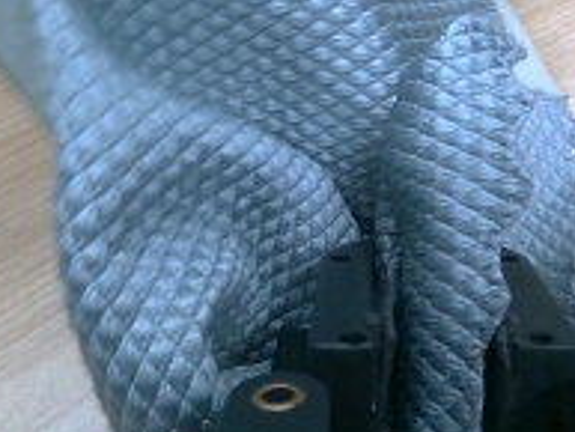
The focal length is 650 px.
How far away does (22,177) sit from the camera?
14.8cm

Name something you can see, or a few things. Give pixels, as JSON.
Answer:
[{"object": "grey quilted cloth", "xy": [245, 126]}]

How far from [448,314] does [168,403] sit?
0.119ft

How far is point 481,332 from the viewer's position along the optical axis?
0.077 meters

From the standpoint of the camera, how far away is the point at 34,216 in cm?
14.2

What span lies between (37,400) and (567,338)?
9.5 centimetres

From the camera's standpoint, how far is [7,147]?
152 mm

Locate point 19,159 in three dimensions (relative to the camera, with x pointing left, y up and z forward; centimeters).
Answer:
(5.8, 1.2, 15.0)

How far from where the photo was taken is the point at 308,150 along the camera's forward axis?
0.101 metres

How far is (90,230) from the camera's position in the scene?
85 mm

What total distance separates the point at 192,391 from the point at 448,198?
41mm

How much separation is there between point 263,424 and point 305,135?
50 millimetres

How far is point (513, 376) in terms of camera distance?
2.76 inches

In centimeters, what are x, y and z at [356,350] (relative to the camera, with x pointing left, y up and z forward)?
(-0.8, -1.5, 7.2)

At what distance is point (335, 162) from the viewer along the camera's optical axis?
0.332 ft
